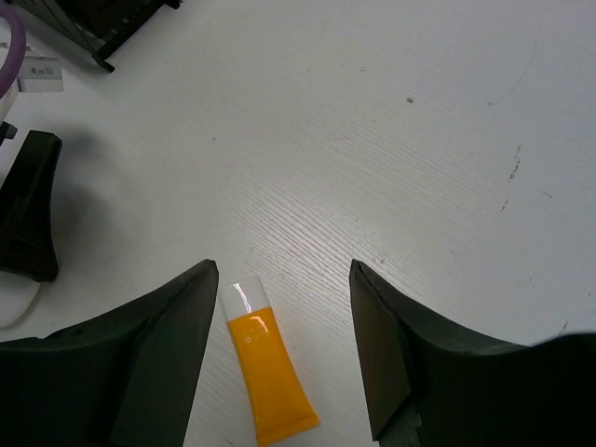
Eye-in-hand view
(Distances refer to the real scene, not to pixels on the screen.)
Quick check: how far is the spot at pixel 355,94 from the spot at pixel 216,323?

9.5 inches

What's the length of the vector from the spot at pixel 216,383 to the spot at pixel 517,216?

10.9 inches

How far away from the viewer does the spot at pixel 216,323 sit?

11.3 inches

